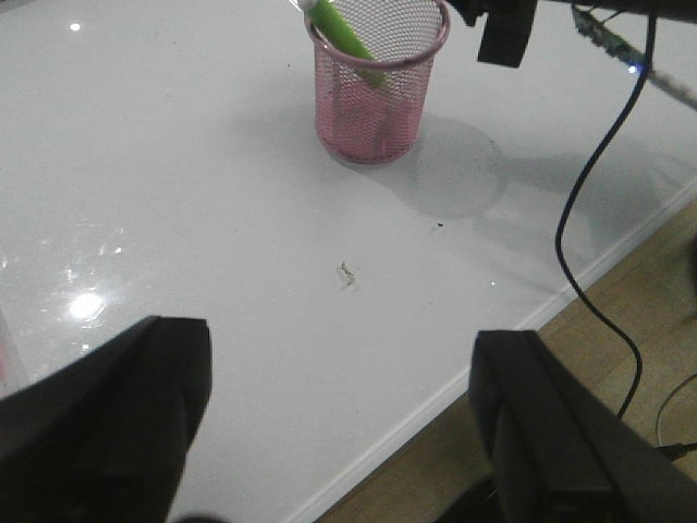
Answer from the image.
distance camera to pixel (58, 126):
15.7 inches
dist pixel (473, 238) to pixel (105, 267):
9.6 inches
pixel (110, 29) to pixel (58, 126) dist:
4.2 inches
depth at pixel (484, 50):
12.4 inches
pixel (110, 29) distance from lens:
17.7 inches
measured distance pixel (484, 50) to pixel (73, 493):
12.0 inches
